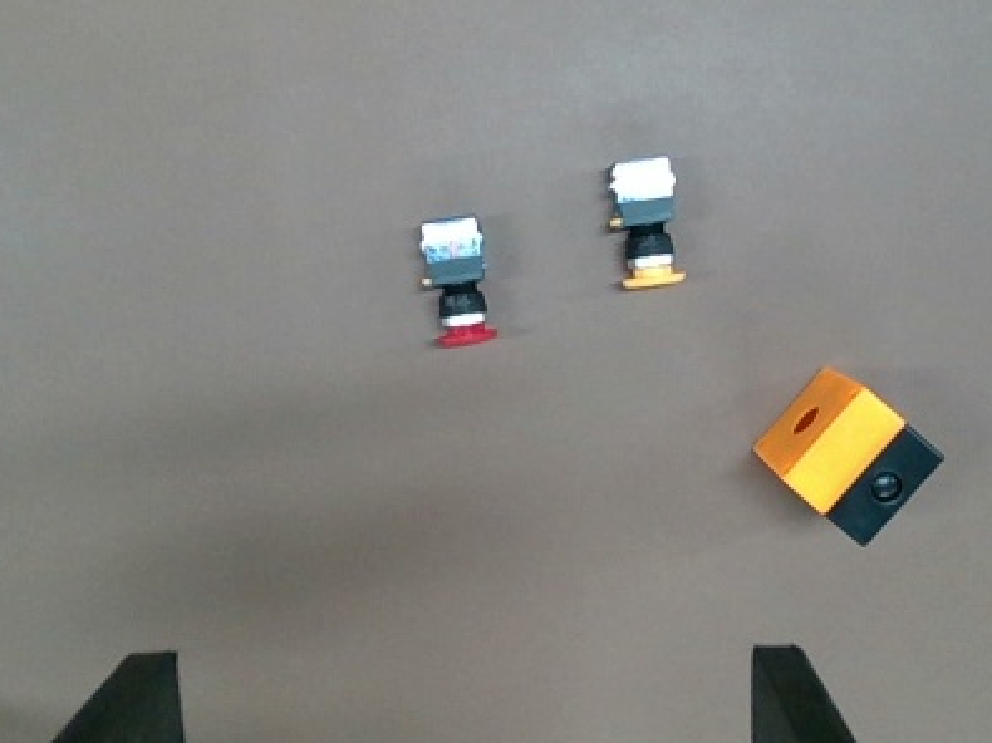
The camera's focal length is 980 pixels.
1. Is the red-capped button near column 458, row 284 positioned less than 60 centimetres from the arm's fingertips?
Yes
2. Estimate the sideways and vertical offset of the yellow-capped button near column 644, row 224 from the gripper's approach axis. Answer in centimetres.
8.3 centimetres to the right, then 6.3 centimetres up
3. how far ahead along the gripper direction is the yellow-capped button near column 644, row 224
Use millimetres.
432 millimetres
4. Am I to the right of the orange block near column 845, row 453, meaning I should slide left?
No
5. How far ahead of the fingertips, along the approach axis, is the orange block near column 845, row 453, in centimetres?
38.4 centimetres
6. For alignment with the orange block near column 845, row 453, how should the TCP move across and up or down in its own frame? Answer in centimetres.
19.4 centimetres to the right, then 6.5 centimetres down
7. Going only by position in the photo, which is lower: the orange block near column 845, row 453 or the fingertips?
The fingertips
